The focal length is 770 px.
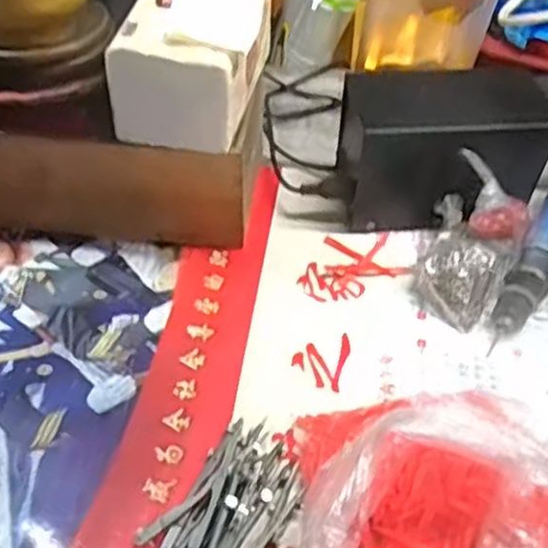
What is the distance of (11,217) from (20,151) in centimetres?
6.6

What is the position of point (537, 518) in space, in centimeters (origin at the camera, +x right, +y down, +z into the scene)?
(14.6, 13.5, 41.8)

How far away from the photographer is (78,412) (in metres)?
0.53

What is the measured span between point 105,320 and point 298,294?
5.98 inches

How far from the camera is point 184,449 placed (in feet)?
1.65

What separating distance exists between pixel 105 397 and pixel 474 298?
282 mm

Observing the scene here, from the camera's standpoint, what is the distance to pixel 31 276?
0.62 meters

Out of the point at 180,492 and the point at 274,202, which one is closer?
the point at 180,492

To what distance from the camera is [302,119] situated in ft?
2.54

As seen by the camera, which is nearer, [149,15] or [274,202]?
[149,15]

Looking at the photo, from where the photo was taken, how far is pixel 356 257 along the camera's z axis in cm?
63.6

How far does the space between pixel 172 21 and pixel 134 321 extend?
218mm

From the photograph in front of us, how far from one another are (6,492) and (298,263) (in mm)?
284

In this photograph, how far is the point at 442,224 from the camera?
64.6 centimetres

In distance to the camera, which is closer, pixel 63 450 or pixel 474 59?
pixel 63 450

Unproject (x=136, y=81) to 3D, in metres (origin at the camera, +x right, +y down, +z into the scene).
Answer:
(-0.096, -0.134, 0.544)

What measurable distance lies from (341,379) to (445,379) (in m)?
0.07

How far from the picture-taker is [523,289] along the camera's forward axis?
0.58 metres

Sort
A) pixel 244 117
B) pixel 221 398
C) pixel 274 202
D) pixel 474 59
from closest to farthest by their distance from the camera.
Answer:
1. pixel 221 398
2. pixel 244 117
3. pixel 274 202
4. pixel 474 59

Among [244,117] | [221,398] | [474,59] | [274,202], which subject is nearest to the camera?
[221,398]

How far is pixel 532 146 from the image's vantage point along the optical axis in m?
0.62

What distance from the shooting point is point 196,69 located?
52.6 cm

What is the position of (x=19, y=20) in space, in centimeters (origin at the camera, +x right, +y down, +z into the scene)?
(-17.6, -17.4, 54.1)
